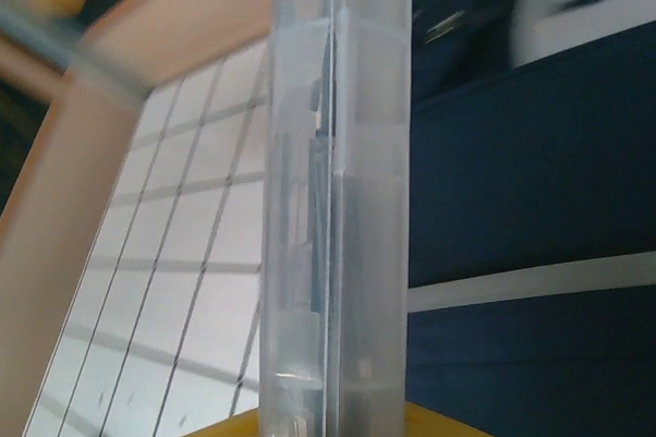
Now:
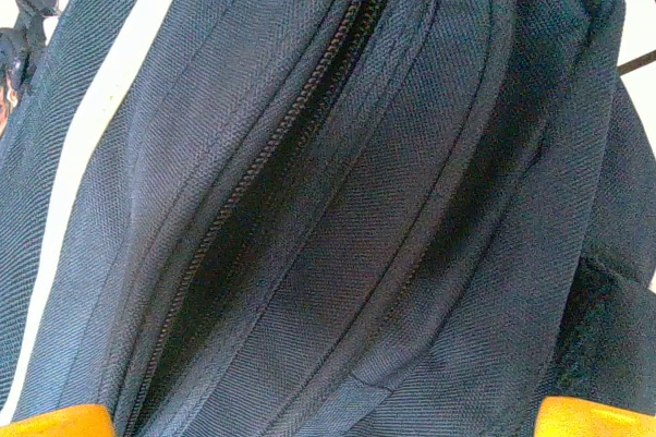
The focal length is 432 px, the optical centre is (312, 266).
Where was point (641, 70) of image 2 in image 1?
out of view
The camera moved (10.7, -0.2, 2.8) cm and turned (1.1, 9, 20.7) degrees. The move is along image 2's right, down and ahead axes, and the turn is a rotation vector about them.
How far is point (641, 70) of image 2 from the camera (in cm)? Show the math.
Same point in image 1: out of view, so can't triangulate
Depth by eye ≈ 14.5 cm
